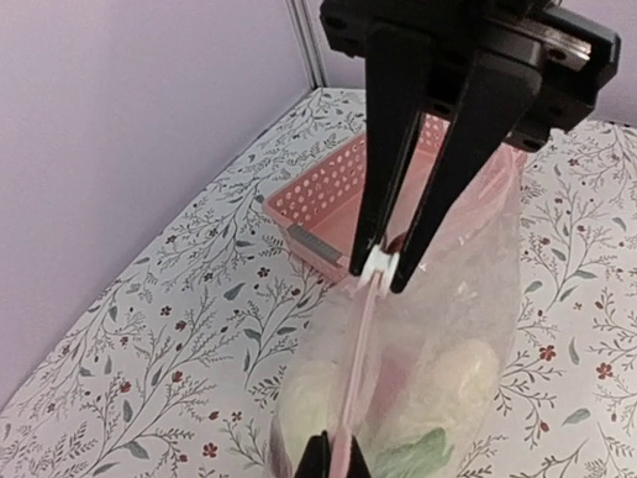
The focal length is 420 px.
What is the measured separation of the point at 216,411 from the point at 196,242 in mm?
282

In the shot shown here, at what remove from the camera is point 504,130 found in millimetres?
108

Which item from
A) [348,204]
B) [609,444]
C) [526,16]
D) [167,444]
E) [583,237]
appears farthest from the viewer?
[348,204]

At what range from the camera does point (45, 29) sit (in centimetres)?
42.7

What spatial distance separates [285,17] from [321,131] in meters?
0.292

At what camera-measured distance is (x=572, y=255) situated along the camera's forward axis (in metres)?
0.434

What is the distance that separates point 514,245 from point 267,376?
319 millimetres

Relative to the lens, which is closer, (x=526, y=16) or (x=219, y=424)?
(x=526, y=16)

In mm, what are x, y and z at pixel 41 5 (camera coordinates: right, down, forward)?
(-366, -304, 411)

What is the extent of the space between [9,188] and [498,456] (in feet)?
2.058

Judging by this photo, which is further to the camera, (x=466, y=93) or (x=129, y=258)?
(x=129, y=258)

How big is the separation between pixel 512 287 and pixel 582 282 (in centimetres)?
8.4

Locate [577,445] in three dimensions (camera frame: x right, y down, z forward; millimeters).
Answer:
(226, 182, 291)

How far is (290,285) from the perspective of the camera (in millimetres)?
511

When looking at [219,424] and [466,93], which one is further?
[219,424]

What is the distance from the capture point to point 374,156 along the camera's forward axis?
122mm

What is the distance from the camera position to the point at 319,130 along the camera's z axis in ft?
2.515

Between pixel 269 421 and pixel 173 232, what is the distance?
0.372 meters

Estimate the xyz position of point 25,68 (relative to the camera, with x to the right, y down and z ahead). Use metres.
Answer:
(-0.379, -0.218, 0.422)

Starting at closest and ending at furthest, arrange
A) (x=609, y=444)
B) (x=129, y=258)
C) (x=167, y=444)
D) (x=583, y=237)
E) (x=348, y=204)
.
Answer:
(x=609, y=444) < (x=167, y=444) < (x=583, y=237) < (x=348, y=204) < (x=129, y=258)

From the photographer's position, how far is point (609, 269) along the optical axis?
0.405m

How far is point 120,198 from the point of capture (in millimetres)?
600

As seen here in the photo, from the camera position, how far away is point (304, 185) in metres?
0.530
